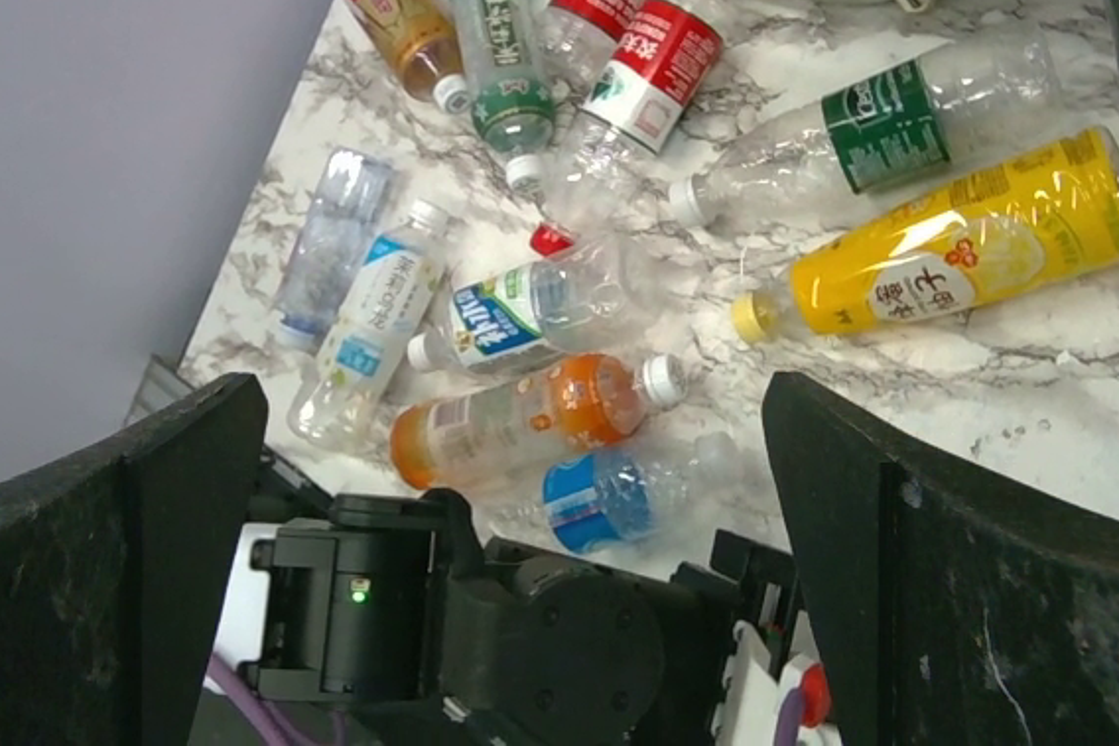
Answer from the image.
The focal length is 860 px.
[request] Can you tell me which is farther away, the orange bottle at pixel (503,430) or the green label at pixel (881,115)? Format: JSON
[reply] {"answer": "orange bottle"}
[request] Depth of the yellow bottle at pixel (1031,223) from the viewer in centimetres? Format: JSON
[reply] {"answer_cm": 41.4}
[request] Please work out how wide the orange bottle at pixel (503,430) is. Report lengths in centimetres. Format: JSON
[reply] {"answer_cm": 5.8}
